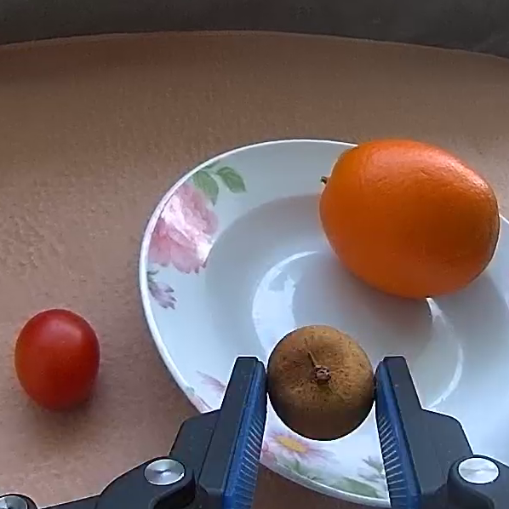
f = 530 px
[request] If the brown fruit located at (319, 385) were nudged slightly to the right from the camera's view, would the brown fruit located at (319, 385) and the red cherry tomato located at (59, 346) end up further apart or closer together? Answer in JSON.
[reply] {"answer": "further apart"}
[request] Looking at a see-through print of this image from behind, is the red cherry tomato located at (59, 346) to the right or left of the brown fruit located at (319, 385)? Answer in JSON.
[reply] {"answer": "right"}
